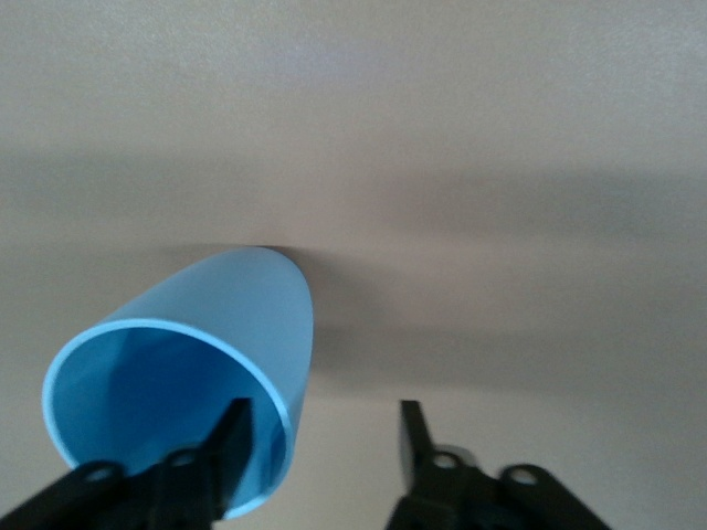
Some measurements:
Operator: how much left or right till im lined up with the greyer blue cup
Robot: 3.0 inches to the left
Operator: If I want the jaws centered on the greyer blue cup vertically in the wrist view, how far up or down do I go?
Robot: 0.4 inches up
